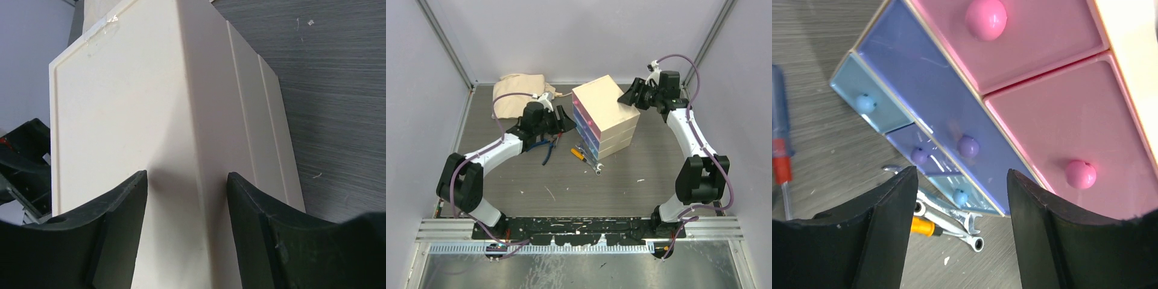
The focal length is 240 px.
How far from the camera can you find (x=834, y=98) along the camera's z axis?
0.804ft

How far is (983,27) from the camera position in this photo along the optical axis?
10.6 cm

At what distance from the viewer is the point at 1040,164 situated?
176 mm

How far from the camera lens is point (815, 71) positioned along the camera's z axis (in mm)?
236

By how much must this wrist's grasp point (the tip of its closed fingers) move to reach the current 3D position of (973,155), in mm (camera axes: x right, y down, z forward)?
(9, -9, 49)

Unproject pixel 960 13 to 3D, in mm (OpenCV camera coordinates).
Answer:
(-2, -68, 121)

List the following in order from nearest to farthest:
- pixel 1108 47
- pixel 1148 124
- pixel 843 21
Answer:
pixel 1108 47 → pixel 1148 124 → pixel 843 21

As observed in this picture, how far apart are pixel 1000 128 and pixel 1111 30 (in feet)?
0.278

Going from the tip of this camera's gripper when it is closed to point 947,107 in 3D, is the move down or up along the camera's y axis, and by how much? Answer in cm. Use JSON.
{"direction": "up", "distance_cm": 4.6}

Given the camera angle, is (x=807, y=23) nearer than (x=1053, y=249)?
No

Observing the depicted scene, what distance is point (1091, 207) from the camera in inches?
7.25

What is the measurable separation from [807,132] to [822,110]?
0.087 ft

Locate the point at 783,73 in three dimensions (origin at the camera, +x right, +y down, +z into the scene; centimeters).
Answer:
(-16.5, -6.5, 21.2)

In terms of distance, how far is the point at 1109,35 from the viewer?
96 mm

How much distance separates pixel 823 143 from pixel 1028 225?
0.715 feet

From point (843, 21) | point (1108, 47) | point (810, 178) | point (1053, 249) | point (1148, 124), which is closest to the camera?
point (1053, 249)

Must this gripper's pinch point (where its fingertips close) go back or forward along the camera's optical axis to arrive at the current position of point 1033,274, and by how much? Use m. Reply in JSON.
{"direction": "back", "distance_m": 0.056}

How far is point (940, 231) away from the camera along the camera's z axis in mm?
301

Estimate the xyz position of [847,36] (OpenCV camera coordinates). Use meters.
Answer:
(-0.131, -0.122, 0.261)

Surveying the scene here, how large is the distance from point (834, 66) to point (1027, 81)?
21.5cm

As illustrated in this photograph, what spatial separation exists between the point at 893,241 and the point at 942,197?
8.78 inches

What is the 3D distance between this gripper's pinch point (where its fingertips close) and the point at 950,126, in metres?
0.058

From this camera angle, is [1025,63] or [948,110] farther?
[948,110]

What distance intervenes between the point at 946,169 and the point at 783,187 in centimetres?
14.9

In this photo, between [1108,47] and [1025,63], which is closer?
[1108,47]

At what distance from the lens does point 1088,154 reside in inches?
5.75

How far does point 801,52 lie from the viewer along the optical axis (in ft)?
0.754
